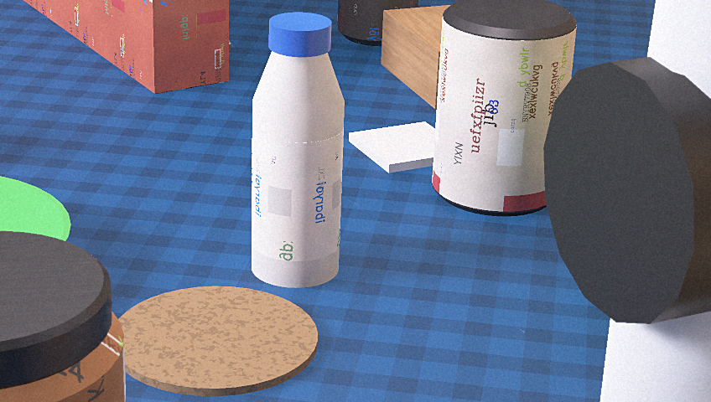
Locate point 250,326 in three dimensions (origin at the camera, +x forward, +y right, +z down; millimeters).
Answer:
(687, -50, 59)

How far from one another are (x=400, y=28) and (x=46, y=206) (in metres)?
0.340

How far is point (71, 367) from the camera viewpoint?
41.0 cm

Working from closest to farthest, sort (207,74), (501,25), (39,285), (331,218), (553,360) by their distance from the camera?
(39,285) → (553,360) → (331,218) → (501,25) → (207,74)

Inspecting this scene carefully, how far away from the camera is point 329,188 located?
718mm

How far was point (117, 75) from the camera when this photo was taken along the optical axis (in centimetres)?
101.0

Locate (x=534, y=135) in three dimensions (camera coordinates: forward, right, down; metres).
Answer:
(0.799, 0.098, -0.036)

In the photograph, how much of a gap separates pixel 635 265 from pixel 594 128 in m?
0.042

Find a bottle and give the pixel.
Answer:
(297, 156)

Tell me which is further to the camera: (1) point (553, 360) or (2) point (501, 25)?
(2) point (501, 25)

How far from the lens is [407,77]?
3.317ft

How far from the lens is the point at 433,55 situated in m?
0.964

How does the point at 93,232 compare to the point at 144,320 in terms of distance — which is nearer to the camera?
the point at 144,320

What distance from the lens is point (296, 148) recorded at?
702mm

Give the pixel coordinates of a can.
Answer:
(499, 101)

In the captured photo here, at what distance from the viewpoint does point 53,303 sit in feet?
1.351

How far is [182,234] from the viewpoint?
78.5 centimetres

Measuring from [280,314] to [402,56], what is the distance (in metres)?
0.359

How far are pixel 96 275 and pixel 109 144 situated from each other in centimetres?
47.7
